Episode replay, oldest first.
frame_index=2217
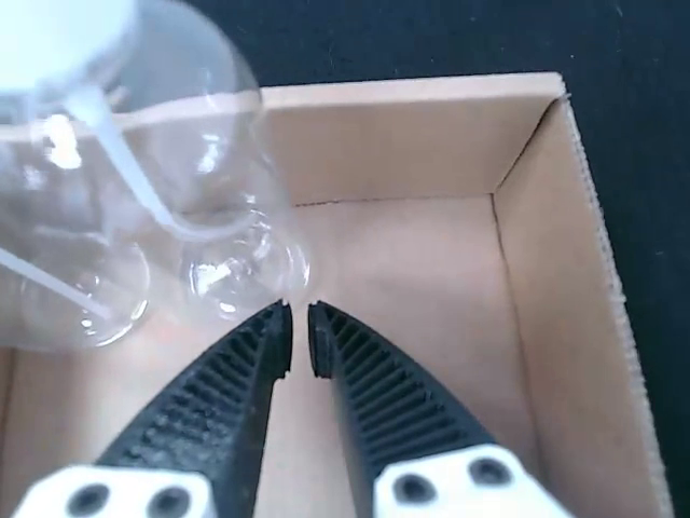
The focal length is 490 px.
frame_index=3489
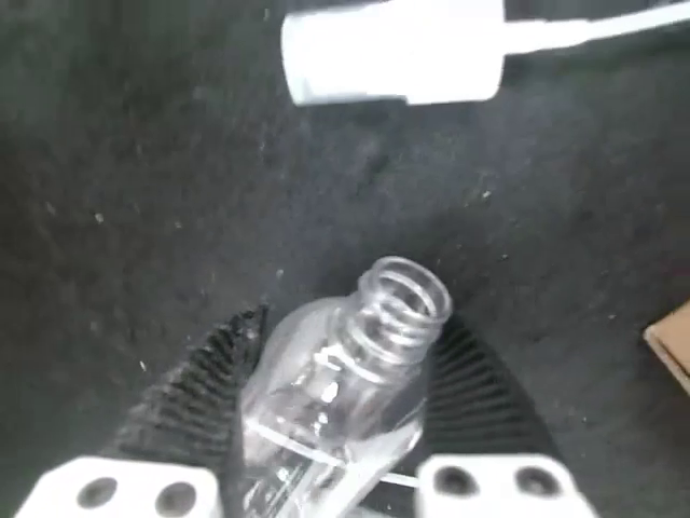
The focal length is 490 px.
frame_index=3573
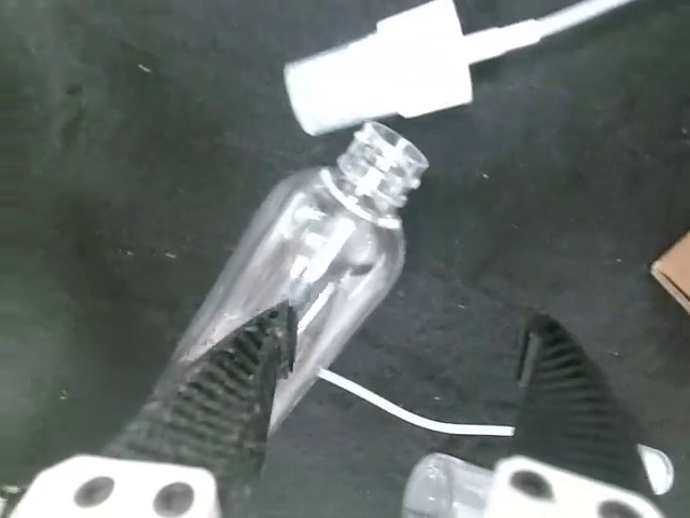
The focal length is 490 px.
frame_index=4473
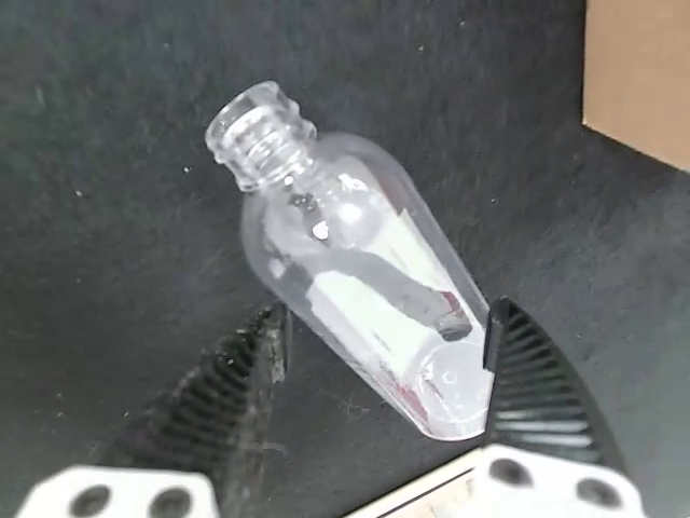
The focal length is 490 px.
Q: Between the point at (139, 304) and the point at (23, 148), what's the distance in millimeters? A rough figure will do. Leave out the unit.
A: 51
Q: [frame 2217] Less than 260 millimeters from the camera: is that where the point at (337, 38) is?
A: Yes.
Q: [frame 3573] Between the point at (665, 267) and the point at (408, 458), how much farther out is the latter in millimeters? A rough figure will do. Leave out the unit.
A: 60
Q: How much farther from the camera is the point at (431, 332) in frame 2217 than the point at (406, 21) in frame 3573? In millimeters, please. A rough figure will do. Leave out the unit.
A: 51
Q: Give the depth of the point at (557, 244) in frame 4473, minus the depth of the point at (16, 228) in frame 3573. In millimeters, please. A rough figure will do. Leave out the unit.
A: 31
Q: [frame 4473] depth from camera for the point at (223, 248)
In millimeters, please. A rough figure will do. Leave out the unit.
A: 141
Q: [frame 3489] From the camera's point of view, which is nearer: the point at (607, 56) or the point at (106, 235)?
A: point at (607, 56)
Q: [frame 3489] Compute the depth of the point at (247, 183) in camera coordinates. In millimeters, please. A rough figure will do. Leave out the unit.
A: 123
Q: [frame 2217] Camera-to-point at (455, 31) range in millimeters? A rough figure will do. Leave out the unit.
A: 182
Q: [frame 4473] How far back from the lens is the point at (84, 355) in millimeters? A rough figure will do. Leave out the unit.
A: 145
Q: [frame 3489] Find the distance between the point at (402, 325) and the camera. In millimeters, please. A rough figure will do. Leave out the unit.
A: 111
